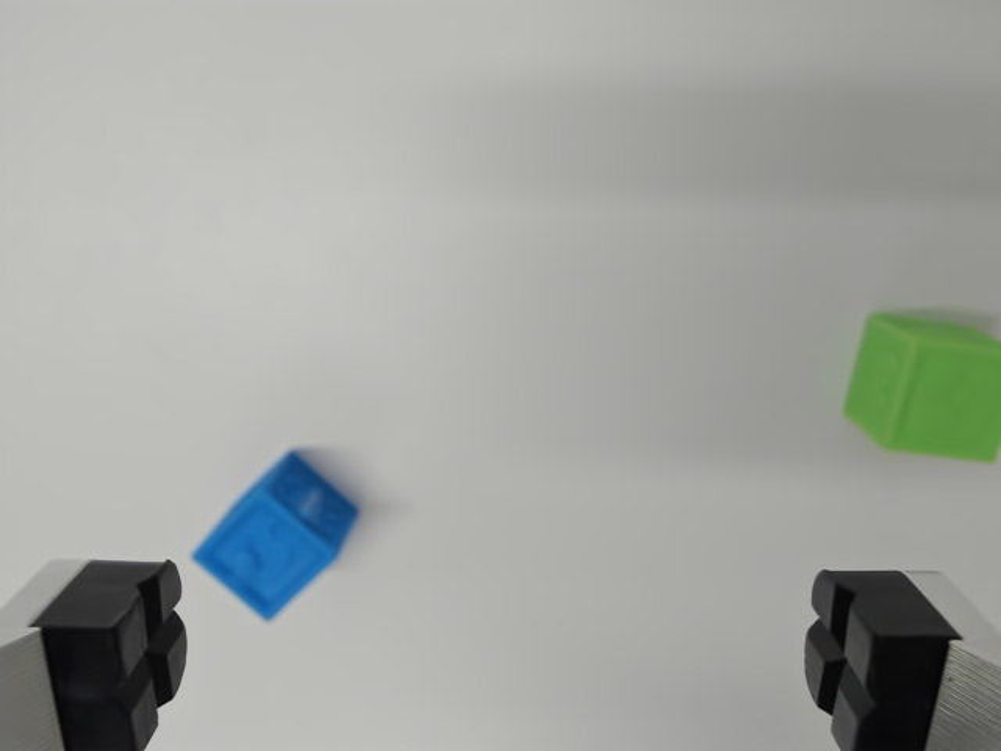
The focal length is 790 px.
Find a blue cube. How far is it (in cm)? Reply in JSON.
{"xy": [276, 534], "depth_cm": 40.4}
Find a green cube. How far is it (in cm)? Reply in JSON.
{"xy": [926, 385], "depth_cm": 37.0}
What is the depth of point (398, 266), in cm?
41.5
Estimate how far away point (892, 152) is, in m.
0.391
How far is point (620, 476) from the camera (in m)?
0.442
